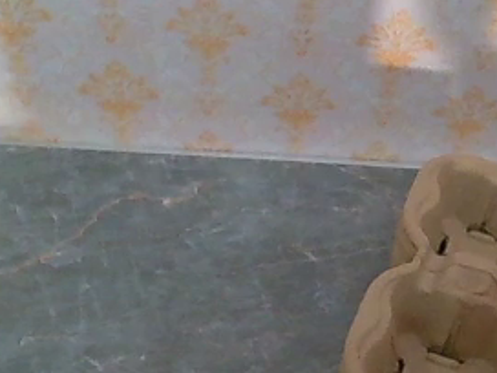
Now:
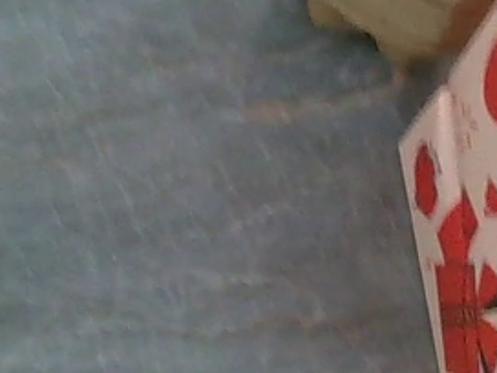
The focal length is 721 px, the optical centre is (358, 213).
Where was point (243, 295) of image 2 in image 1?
out of view
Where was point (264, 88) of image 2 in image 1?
out of view
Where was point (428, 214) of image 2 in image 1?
out of view
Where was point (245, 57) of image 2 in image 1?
out of view
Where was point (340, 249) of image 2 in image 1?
out of view
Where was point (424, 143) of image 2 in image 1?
out of view
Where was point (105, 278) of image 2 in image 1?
out of view
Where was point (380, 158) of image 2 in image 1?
out of view
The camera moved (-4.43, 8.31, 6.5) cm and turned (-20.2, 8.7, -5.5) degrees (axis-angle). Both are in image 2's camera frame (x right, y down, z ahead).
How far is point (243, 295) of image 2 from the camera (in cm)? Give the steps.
Same point in image 1: out of view, so can't triangulate
Estimated depth ≈ 30.4 cm
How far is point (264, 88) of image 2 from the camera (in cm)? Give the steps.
Same point in image 1: out of view, so can't triangulate
Estimated depth ≈ 34.7 cm
